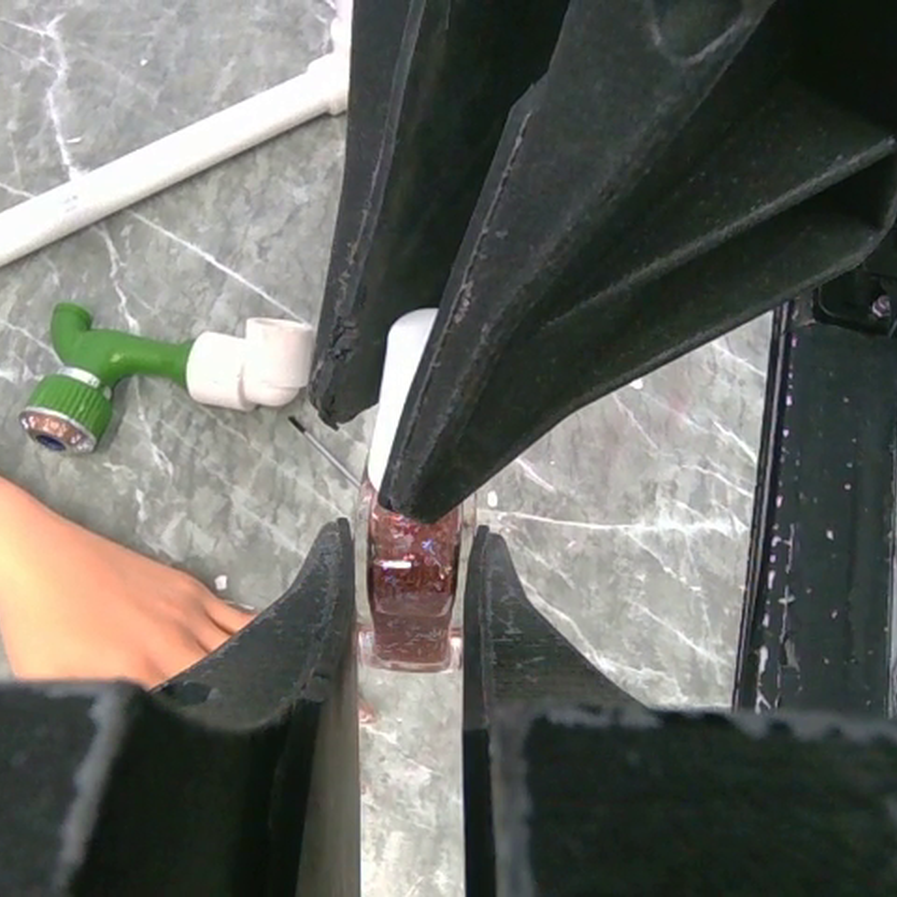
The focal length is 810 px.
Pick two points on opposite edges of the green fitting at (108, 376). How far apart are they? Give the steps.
True size ≈ 6.7 cm
Edges: (85, 450), (123, 333)
Size in the image = sqrt((123 - 85)^2 + (450 - 333)^2) = 123 px
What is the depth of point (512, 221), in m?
0.09
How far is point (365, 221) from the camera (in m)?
0.10
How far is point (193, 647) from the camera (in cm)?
35.8
